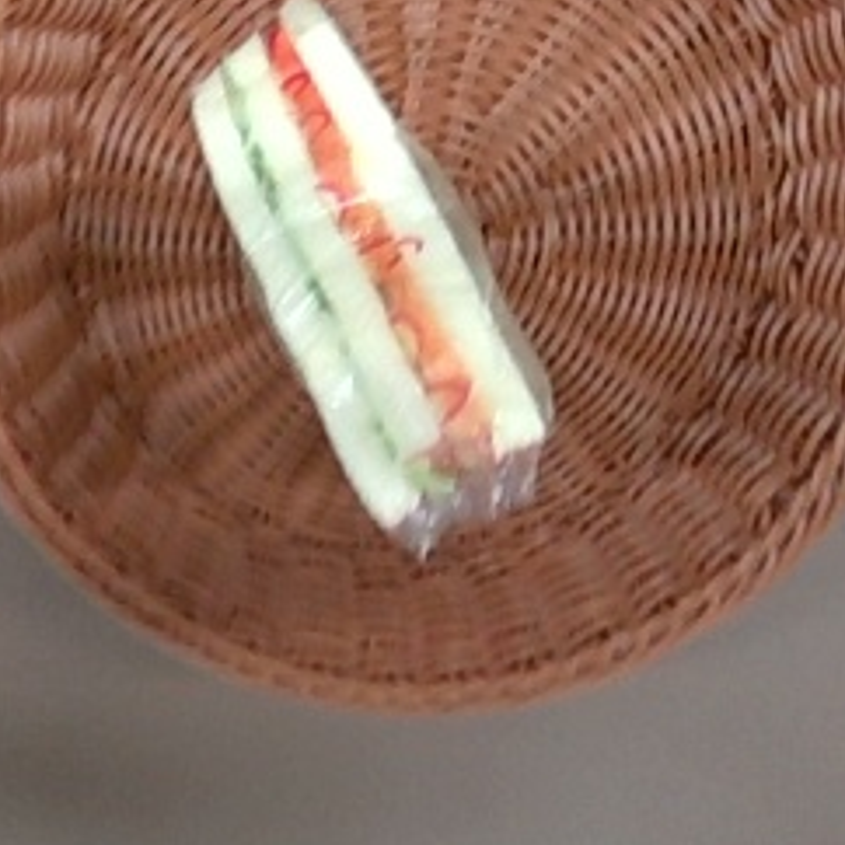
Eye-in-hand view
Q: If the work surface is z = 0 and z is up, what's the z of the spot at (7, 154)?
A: 1.5 in
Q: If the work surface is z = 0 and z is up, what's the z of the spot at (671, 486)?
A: 0.9 in
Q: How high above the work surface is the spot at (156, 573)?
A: 1.7 in
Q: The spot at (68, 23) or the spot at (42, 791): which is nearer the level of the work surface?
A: the spot at (42, 791)
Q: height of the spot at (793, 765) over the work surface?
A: 0.0 in
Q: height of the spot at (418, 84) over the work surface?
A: 0.7 in
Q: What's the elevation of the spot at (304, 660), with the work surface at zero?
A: 1.9 in
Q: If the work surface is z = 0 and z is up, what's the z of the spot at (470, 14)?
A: 0.6 in
